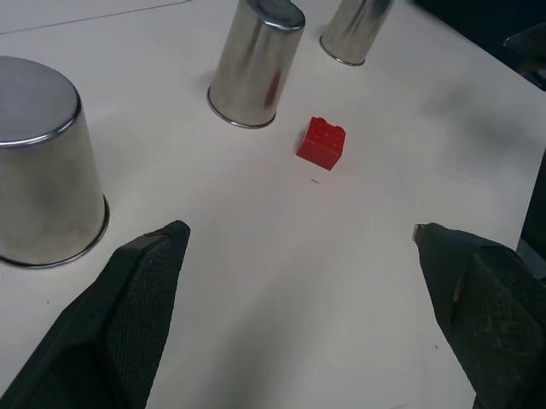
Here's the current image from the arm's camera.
Give the depth of the spot at pixel (266, 338) relative to the camera.
A) 0.091 m
B) 0.180 m
C) 0.356 m
B
Depth estimate for the spot at pixel (449, 309), please.
A) 0.052 m
B) 0.021 m
C) 0.033 m
D) 0.081 m
D
Please give distance of the spot at pixel (205, 392) from the spot at pixel (462, 290).
A) 0.129 m
B) 0.537 m
C) 0.063 m
D) 0.263 m
A
In this picture, how far from the camera is the spot at pixel (462, 290)?
A) 0.035 m
B) 0.076 m
B
From the camera's point of view, is the spot at pixel (205, 392) or the spot at pixel (26, 102) farther away?
A) the spot at pixel (205, 392)
B) the spot at pixel (26, 102)
A
Ranking the spot at pixel (66, 137) and the spot at pixel (148, 278) by distance from the camera, which comes out farther?
A) the spot at pixel (66, 137)
B) the spot at pixel (148, 278)
A
